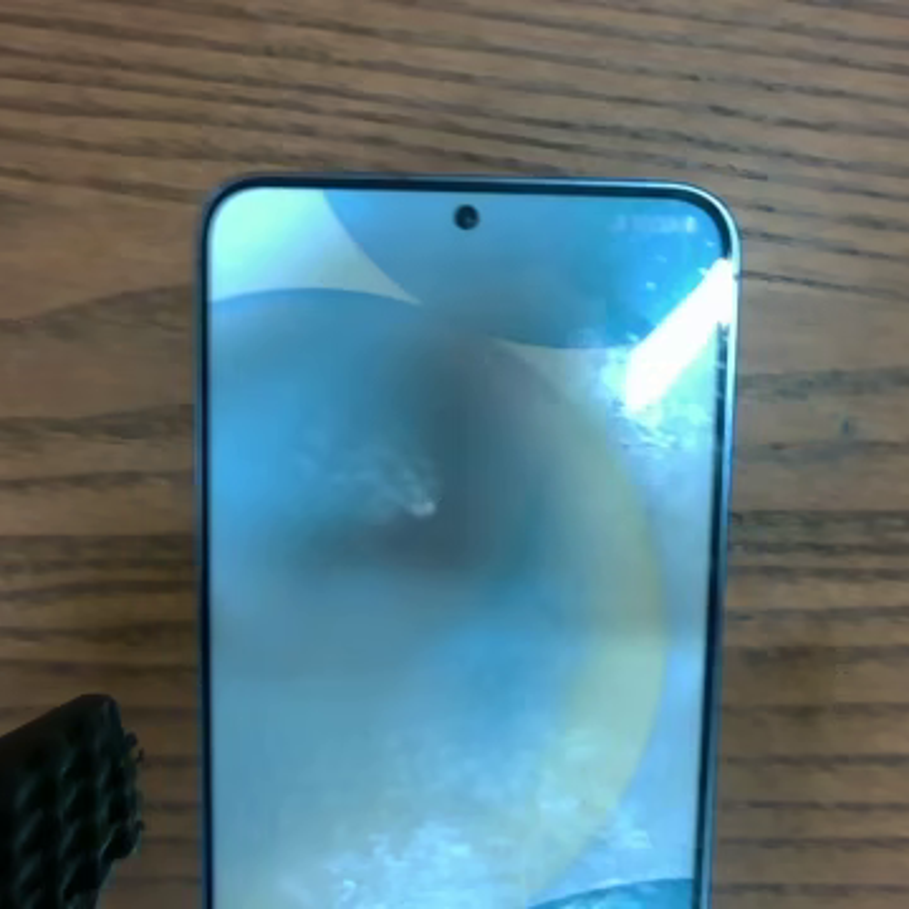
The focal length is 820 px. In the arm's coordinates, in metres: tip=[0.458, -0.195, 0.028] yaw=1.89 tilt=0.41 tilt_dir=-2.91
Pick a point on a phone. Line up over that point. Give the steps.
Phone: pixel (463, 556)
Going straight down, the gripper lands at: (514, 683)
Gap right in the picture ≈ -0.008 m
Gap up in the picture ≈ 0.018 m
Picture right, in the arm's axes = (cos(yaw), sin(yaw)) = (cos(1.89), sin(1.89)) = (-0.314, 0.949)
Picture up, in the arm's axes = (-sin(yaw), cos(yaw)) = (-0.949, -0.314)
Move = gap right × picture right + gap up × picture up = -0.008 × (-0.314, 0.949) + 0.018 × (-0.949, -0.314) = (-0.015, -0.013) m
Target = tip + move = (0.458, -0.195) + (-0.015, -0.013) = (0.443, -0.208) m
Length of the move = √((-0.015)² + (-0.013)²) = 0.01985 m
Lined up already (within 0.02 m)? 0.01985 < 0.02, so yes
